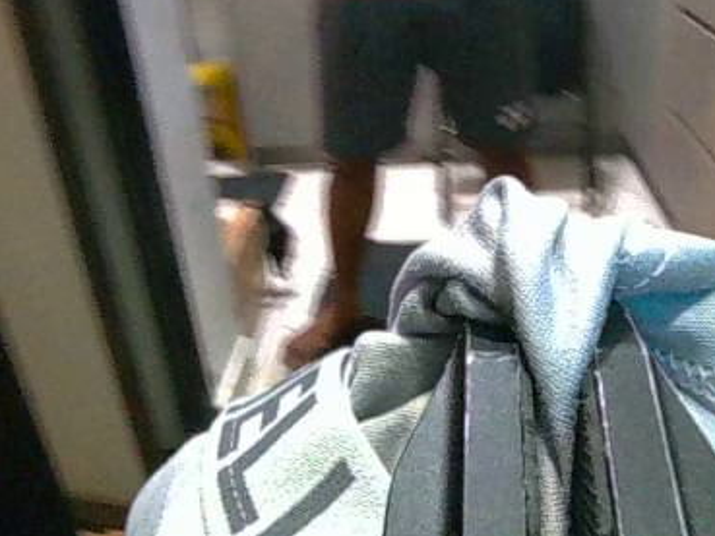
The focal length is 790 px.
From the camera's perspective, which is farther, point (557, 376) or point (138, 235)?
point (138, 235)

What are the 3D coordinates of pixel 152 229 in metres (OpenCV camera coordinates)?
(-0.282, -0.056, 1.128)

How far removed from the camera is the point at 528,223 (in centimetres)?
9.5

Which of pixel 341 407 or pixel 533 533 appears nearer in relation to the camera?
pixel 533 533

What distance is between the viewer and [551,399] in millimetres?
83

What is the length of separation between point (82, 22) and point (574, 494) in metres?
1.024

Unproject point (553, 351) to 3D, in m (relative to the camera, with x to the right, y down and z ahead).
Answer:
(0.021, 0.009, 0.084)

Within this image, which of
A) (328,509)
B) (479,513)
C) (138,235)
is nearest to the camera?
(479,513)

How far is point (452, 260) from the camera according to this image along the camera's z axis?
0.099 meters

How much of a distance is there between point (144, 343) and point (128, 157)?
0.274m

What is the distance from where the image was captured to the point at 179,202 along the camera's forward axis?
118.8 cm

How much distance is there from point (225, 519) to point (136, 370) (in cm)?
99.5

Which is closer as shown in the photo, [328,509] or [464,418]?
[464,418]

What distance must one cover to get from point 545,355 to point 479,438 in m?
0.012

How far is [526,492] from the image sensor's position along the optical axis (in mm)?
73

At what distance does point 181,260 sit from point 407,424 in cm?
109.1

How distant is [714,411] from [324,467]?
0.199 feet

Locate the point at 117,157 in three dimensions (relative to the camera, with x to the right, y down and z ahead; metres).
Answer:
(-0.314, -0.147, 1.066)

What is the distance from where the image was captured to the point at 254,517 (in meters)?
0.130

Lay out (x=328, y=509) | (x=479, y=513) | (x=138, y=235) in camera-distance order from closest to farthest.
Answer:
(x=479, y=513)
(x=328, y=509)
(x=138, y=235)

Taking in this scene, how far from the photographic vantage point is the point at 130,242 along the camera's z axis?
44.19 inches

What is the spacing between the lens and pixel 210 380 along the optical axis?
51.05 inches

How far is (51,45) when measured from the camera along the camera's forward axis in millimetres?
896
